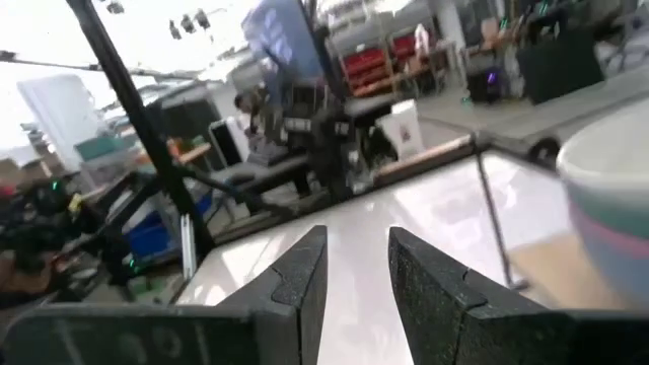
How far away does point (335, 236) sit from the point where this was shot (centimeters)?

64.7 cm

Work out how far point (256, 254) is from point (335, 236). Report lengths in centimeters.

20.3 cm

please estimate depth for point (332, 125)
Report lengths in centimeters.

61.7 cm

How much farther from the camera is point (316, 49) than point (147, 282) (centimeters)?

25.1 cm

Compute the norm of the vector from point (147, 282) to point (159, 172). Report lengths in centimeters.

32.8 cm

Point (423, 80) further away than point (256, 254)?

Yes

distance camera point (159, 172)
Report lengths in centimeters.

75.3 cm

